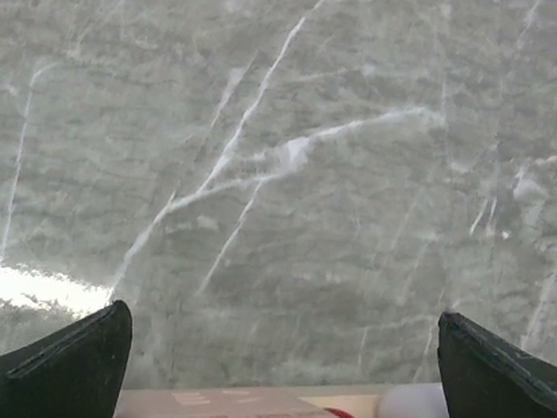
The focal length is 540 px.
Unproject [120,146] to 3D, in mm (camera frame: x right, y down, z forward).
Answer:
(-64, -25, 225)

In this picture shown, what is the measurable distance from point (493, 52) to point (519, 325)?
0.532ft

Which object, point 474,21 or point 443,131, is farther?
point 474,21

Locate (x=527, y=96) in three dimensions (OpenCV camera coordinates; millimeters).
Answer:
(148, -67, 317)

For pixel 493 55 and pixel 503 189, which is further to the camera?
pixel 493 55

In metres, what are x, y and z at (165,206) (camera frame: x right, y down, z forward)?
(-0.046, 0.000, 0.222)

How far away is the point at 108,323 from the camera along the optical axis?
134 mm

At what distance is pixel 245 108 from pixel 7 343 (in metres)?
0.137

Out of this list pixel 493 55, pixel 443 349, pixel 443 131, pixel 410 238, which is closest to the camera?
pixel 443 349

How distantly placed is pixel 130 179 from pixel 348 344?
115mm

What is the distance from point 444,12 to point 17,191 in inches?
9.73

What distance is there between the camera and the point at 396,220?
257 mm

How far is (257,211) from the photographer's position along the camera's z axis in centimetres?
23.5

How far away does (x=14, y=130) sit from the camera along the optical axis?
0.700 feet

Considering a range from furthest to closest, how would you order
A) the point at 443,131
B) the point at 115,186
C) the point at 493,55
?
the point at 493,55 > the point at 443,131 > the point at 115,186

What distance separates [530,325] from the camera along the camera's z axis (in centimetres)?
26.3

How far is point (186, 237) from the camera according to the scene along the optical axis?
221 mm

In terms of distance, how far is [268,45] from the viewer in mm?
266

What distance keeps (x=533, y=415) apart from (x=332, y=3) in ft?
0.819

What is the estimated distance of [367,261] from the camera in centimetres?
24.4

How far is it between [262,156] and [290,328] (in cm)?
7.8

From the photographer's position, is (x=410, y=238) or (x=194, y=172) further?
(x=410, y=238)

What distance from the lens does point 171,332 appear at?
206 mm
